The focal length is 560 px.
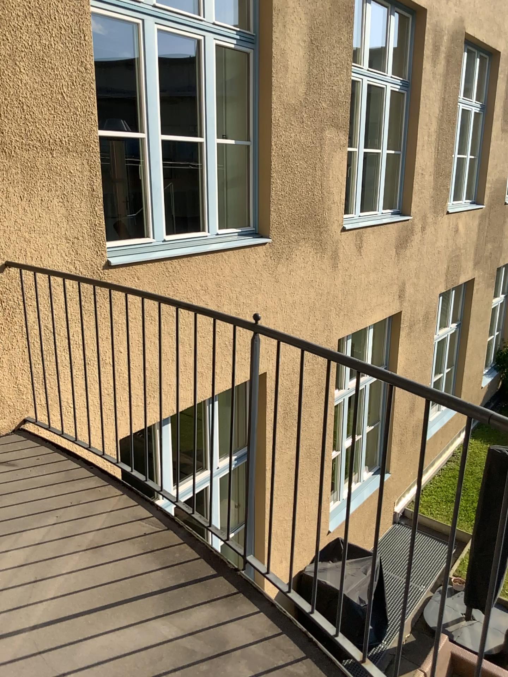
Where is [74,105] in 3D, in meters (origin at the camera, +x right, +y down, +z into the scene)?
(-1.08, -1.38, 3.36)

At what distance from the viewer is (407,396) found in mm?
1483

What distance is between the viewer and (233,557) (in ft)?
7.50

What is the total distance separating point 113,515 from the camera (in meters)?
2.60

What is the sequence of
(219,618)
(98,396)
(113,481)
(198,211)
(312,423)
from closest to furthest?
(312,423), (219,618), (113,481), (98,396), (198,211)

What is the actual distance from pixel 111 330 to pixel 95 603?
2.08 metres

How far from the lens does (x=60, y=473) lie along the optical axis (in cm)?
293

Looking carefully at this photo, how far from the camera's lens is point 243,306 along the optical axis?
15.9 feet

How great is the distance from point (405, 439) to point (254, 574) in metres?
1.02

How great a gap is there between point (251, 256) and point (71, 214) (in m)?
1.76

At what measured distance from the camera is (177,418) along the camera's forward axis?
2391mm

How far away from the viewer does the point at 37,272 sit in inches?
133

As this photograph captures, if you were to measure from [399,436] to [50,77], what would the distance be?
2888 mm

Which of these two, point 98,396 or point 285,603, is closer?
point 285,603

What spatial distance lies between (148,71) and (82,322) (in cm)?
182

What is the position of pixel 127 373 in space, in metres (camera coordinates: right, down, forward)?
(-0.92, 0.26, 4.03)

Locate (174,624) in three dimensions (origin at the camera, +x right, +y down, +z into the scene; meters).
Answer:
(-0.28, 1.02, 1.99)

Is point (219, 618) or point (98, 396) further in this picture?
point (98, 396)

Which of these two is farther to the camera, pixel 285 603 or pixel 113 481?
pixel 113 481

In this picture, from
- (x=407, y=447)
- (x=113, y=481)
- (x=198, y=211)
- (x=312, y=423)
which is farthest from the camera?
(x=198, y=211)

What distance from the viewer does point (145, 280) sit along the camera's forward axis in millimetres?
4117

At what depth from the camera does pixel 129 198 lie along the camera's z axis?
13.6ft

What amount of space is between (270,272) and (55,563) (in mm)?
3150
